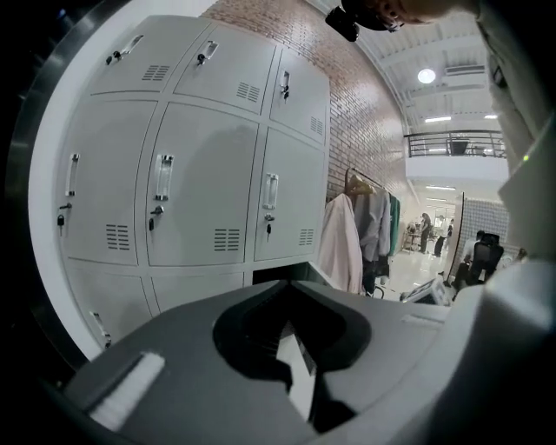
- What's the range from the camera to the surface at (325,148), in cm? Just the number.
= 49.8
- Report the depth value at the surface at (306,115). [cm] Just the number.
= 43.9
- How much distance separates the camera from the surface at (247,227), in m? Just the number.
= 0.358
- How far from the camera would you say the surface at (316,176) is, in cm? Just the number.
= 47.8
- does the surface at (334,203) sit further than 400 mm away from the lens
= Yes.
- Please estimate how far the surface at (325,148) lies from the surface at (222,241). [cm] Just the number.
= 52.7
